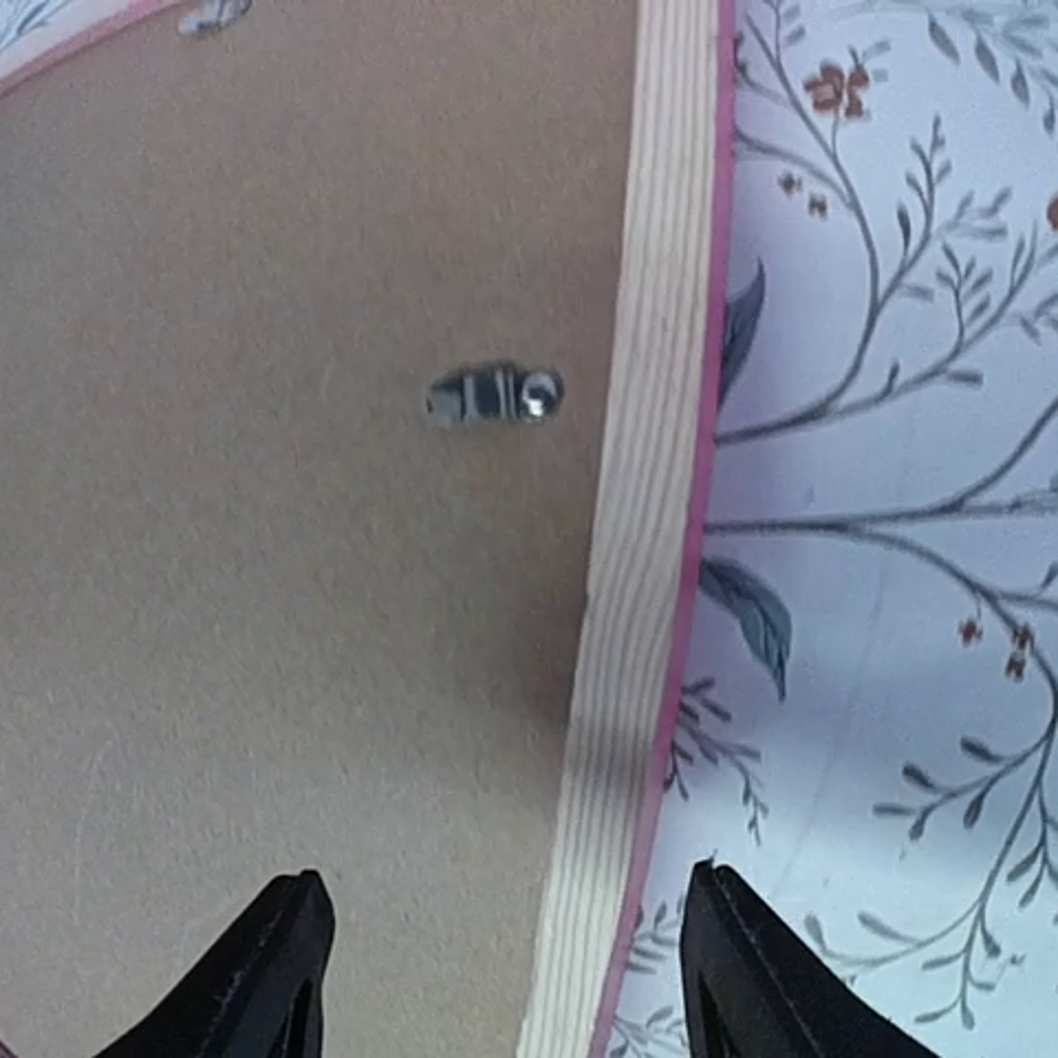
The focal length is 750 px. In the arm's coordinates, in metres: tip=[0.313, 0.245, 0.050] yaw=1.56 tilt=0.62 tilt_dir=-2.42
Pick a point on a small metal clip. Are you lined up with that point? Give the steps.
Small metal clip: pixel (490, 391)
Where the gripper would land if lowered vertically: (596, 811)
Gap right in the picture ≈ -0.019 m
Gap up in the picture ≈ 0.078 m
Picture right, in the arm's axes = (cos(yaw), sin(yaw)) = (cos(1.56), sin(1.56)) = (0.011, 1.000)
Picture up, in the arm's axes = (-sin(yaw), cos(yaw)) = (-1.000, 0.011)
Move = gap right · picture right + gap up · picture up = -0.019 · (0.011, 1.000) + 0.078 · (-1.000, 0.011) = (-0.078, -0.018) m
New position = tip + move = (0.313, 0.245) + (-0.078, -0.018) = (0.235, 0.227) m
Distance to move = √((-0.078)² + (-0.018)²) = 0.080 m
Lined up (within 0.02 m)? 0.080 ≥ 0.02, so no
